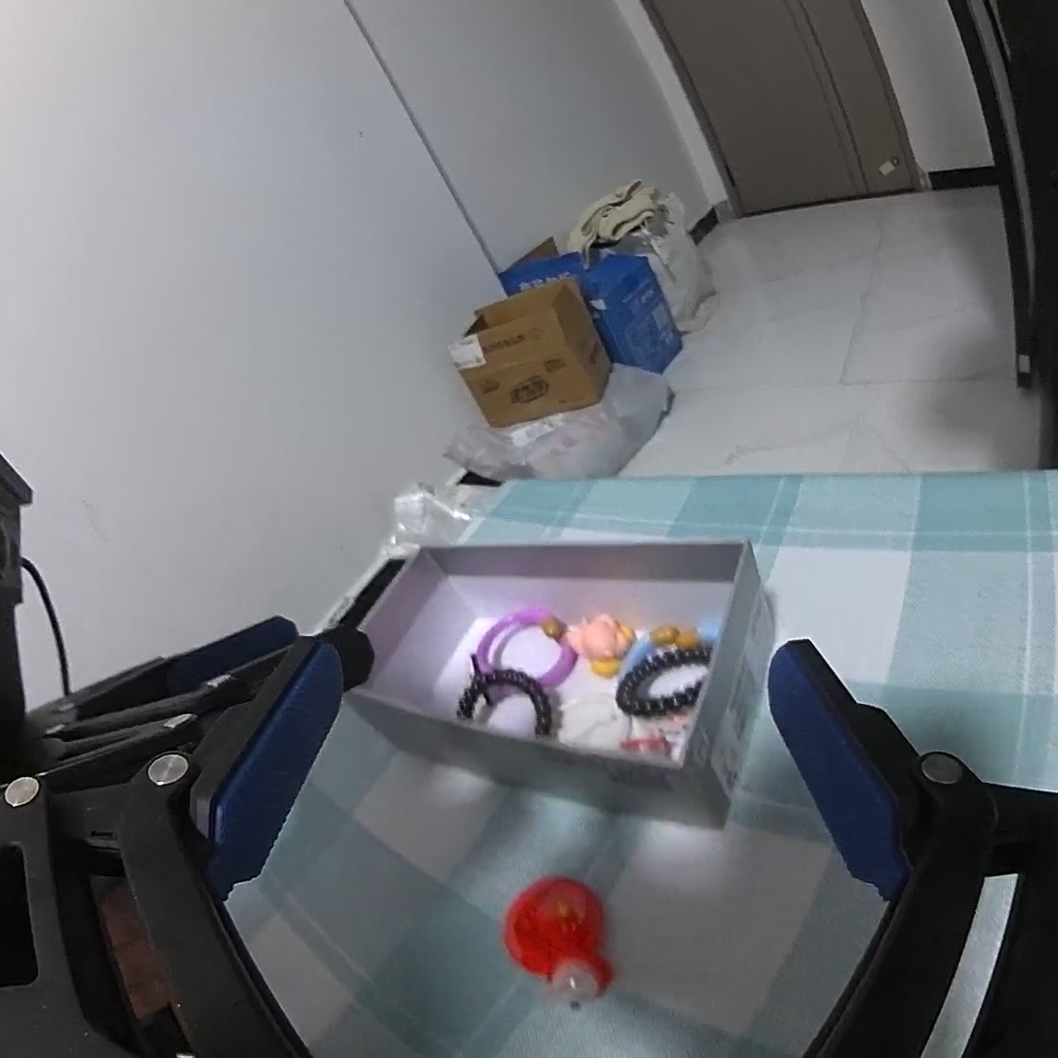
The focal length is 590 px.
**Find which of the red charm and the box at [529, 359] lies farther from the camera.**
The box is more distant.

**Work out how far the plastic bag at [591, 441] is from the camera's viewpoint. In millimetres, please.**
1117 millimetres or so.

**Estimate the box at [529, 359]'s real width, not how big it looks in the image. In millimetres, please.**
That'd be about 289 millimetres.

